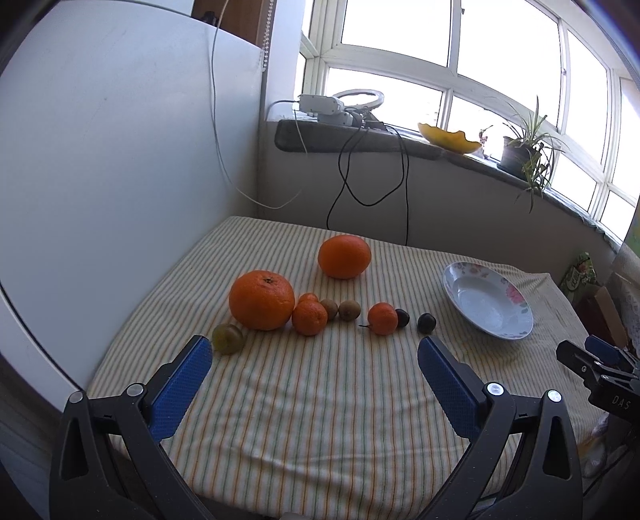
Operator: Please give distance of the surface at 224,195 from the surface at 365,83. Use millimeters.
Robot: approx 1096 millimeters
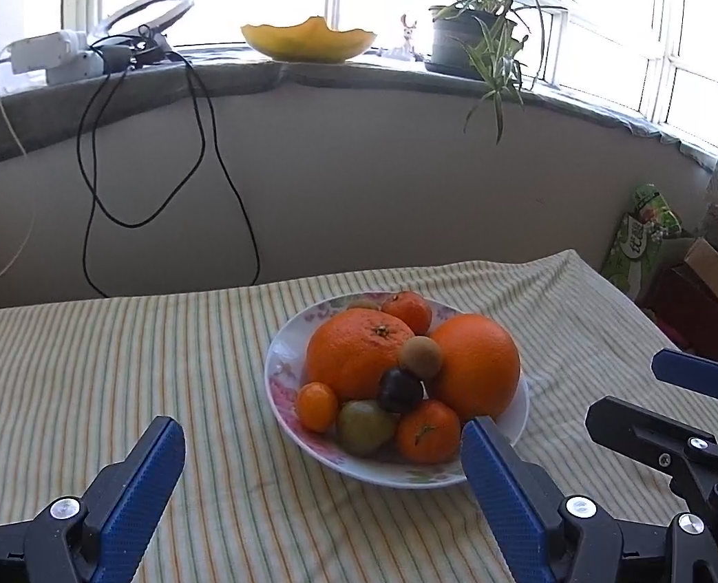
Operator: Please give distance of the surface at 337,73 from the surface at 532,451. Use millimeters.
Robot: approx 462 millimeters
